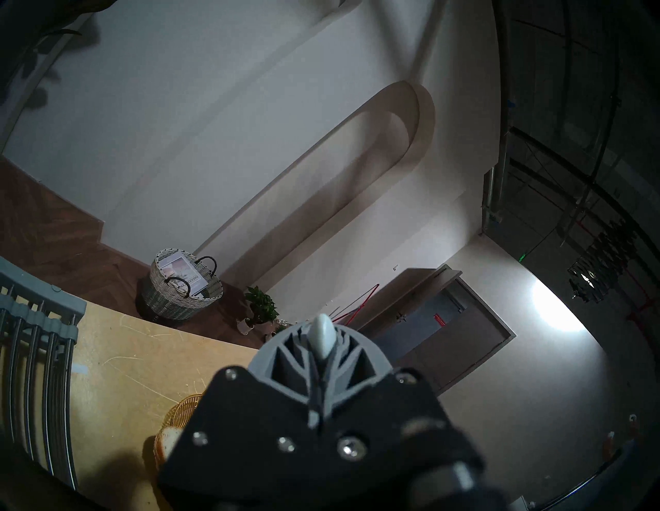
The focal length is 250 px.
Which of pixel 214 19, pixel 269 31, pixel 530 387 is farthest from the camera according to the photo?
pixel 530 387

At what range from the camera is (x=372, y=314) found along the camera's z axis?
4.237 metres

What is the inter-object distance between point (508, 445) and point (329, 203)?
3972mm

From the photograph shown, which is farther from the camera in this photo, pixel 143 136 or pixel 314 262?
pixel 314 262

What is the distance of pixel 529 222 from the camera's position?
497.2 cm

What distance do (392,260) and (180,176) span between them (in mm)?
2712

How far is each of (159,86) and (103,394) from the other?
1428mm

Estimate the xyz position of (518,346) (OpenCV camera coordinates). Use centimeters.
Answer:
(280.0, 134.4, 321.4)

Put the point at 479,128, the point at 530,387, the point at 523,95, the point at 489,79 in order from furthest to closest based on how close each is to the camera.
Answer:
the point at 523,95 > the point at 530,387 > the point at 479,128 > the point at 489,79

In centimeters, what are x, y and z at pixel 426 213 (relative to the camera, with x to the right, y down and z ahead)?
(107.7, -42.3, 258.8)

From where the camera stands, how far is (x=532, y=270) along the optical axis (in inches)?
179.03

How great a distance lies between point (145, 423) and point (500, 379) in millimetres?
4280

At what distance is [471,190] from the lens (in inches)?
122.50

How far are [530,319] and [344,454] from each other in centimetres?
452.6

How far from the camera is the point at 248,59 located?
1.190m

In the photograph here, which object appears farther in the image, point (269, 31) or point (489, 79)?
point (489, 79)

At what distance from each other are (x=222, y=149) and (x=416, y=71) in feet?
4.261

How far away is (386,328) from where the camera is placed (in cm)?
409.2

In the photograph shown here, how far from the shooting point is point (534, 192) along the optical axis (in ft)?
15.710

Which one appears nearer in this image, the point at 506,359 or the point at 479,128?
the point at 479,128

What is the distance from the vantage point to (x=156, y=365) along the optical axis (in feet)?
1.069

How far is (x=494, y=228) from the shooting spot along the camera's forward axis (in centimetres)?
437.4

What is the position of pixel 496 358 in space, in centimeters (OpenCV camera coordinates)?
(250.1, 152.6, 328.4)
